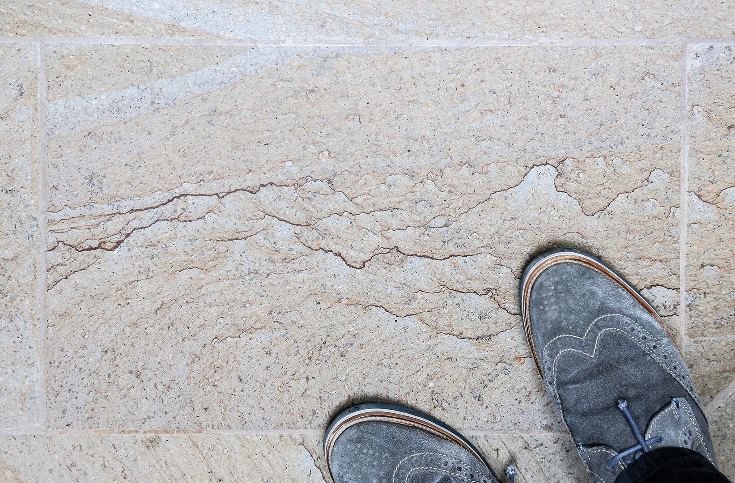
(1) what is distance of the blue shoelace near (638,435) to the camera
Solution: 349 mm
